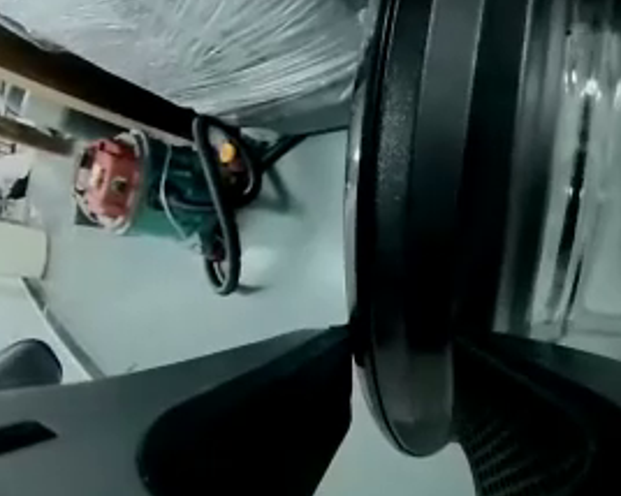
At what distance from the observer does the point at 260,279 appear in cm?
111.8

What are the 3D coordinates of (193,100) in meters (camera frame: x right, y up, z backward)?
(-0.299, 0.340, -0.820)

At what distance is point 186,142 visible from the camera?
1301 mm

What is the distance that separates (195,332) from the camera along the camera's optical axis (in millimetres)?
1329

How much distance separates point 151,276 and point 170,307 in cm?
19.1

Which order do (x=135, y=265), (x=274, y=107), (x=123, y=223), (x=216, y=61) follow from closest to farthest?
(x=216, y=61)
(x=274, y=107)
(x=123, y=223)
(x=135, y=265)

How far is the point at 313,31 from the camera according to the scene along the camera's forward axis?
0.519 meters

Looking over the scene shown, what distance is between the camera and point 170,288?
144.5 centimetres

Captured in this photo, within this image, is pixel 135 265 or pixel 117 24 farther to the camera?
pixel 135 265

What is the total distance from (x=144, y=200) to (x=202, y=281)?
414mm

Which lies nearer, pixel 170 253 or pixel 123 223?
pixel 123 223

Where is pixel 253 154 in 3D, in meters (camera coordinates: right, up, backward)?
(-0.184, 0.284, -1.096)

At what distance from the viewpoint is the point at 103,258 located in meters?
1.919

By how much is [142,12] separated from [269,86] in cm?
28.9

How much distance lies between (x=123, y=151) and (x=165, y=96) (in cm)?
22.9

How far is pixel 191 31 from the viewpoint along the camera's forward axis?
1.753 ft

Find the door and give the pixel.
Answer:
(422, 96)

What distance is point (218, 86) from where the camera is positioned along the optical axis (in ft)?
2.369
